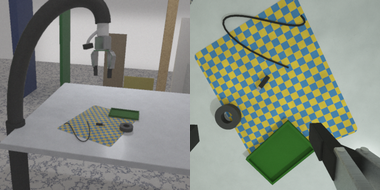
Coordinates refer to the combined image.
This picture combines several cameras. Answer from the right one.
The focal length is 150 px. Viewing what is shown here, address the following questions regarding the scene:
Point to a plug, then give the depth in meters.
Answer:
[263,83], 0.358 meters

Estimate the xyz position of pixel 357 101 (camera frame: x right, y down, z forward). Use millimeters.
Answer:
(173, 16, 369)

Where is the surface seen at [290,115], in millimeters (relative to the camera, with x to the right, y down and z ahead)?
(13, 53, 381)

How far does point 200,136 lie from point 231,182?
165 mm

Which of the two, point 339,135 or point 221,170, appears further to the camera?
point 221,170

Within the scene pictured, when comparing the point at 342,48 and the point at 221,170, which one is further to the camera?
the point at 221,170

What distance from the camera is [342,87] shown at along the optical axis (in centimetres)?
36.4

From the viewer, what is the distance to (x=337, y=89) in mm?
364

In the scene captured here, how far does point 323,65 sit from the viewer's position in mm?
355

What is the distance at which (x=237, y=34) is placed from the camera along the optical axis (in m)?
0.350

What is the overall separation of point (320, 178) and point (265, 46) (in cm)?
37.7

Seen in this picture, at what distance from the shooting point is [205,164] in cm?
42.2

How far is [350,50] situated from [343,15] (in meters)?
0.079

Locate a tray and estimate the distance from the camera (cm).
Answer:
(280, 153), 39.8 cm

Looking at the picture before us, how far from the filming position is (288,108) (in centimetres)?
37.8

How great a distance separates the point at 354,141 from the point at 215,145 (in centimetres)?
37.4

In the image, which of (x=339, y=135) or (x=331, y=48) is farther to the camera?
(x=339, y=135)

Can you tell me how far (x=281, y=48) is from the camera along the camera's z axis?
352 mm

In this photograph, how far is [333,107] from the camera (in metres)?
0.372
